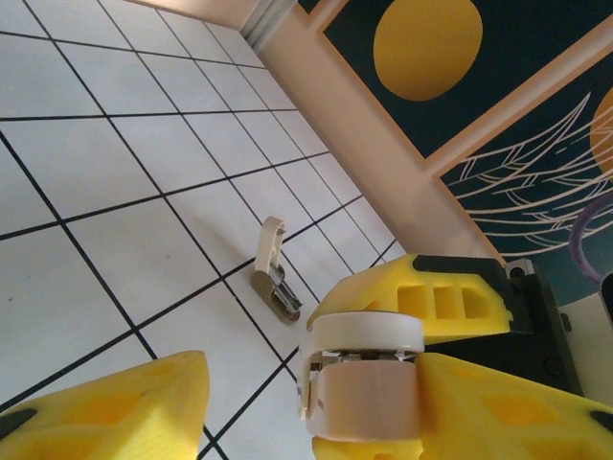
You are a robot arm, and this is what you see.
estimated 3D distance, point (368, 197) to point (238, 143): 32.7 cm
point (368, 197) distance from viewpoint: 75.1 cm
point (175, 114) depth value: 45.4 cm
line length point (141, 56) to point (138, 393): 50.3 cm
